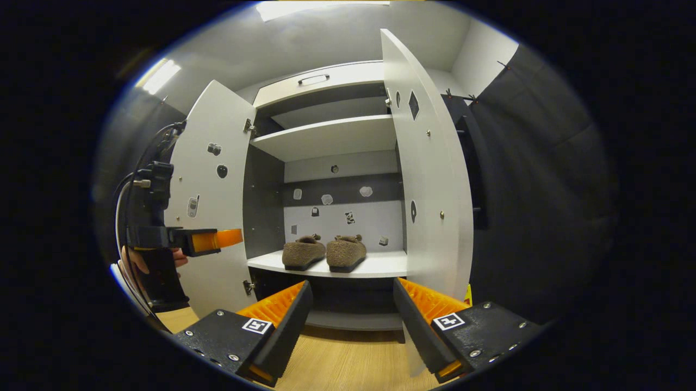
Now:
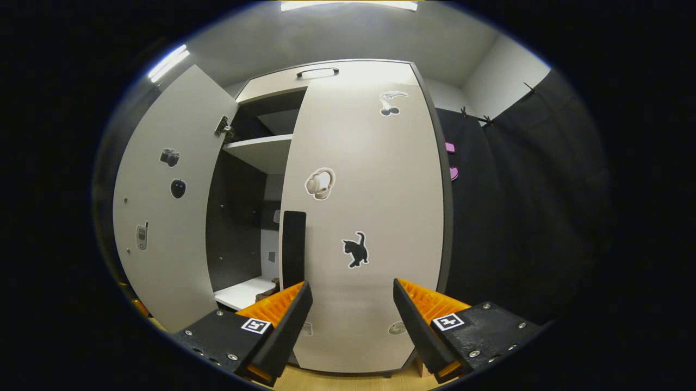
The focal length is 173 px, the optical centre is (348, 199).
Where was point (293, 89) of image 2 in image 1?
[297, 94]
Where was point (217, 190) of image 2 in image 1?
[248, 174]
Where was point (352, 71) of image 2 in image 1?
[342, 74]
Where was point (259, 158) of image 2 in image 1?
[277, 149]
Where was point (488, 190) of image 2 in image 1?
[479, 160]
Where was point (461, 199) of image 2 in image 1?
hidden
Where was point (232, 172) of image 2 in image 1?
[258, 161]
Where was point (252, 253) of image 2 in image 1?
[277, 227]
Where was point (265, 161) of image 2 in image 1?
[282, 151]
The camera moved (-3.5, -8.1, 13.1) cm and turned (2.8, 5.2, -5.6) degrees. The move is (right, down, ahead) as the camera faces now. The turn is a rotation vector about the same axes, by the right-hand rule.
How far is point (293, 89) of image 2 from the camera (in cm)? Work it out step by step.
Same point in image 1: (297, 94)
Lens distortion: too large to triangulate
Depth by eye ≈ 34.2 cm
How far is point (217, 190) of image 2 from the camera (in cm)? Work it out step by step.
Same point in image 1: (248, 174)
Lens distortion: too large to triangulate
Depth by eye ≈ 35.4 cm
